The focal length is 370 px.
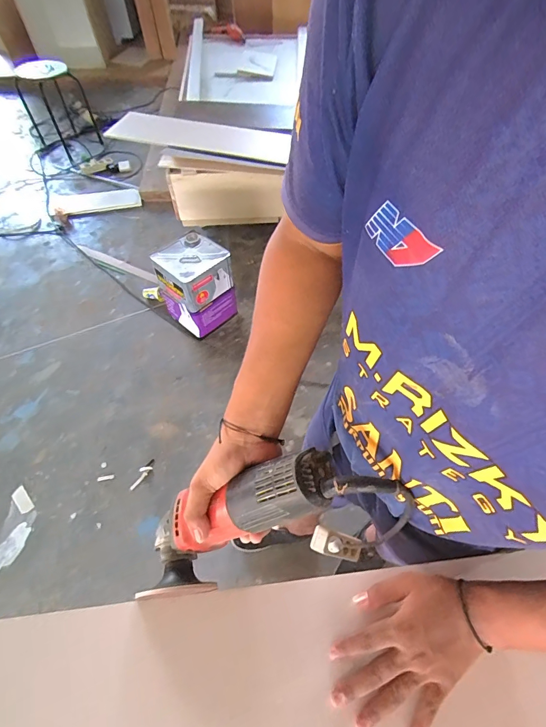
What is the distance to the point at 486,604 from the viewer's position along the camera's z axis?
361mm

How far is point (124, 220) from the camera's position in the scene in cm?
214.8

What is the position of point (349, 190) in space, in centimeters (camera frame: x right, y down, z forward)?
(4.8, -10.9, 23.0)

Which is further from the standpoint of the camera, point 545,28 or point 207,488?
point 207,488

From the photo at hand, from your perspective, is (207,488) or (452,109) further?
(207,488)

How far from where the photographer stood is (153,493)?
4.143 feet

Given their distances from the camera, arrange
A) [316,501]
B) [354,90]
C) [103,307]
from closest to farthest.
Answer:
[354,90] < [316,501] < [103,307]

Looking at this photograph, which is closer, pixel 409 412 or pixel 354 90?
pixel 354 90

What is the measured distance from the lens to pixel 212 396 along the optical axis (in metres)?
1.469

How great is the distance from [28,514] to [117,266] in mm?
1194

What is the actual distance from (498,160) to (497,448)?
0.168 metres

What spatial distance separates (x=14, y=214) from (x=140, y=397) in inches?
63.42

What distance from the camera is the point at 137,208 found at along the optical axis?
2197 millimetres

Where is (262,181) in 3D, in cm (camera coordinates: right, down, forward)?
(-4.3, -86.4, 175.3)

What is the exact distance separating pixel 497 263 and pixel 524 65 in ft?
0.249

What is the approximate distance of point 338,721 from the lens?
1.216 ft

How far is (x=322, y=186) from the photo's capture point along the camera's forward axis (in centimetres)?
26.3

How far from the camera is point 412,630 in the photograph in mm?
366

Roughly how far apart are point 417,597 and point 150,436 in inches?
46.34

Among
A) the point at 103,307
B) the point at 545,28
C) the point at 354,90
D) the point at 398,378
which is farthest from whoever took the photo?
the point at 103,307

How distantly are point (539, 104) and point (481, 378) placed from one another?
133mm

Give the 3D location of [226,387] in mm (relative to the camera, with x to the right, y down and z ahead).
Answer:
(-178, 89, 1482)

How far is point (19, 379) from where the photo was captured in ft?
4.992
